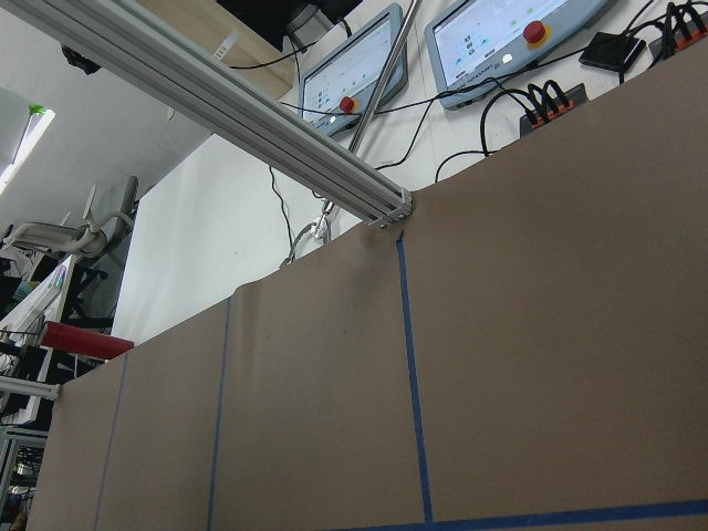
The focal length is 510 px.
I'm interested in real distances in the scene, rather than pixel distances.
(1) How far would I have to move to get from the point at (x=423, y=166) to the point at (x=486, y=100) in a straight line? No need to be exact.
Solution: My estimate is 14 cm.
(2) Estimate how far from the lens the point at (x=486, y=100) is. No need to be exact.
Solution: It's 80 cm away.
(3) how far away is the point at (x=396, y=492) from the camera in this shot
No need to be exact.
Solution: About 56 cm.
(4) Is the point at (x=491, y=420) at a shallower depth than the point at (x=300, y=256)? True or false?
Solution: true
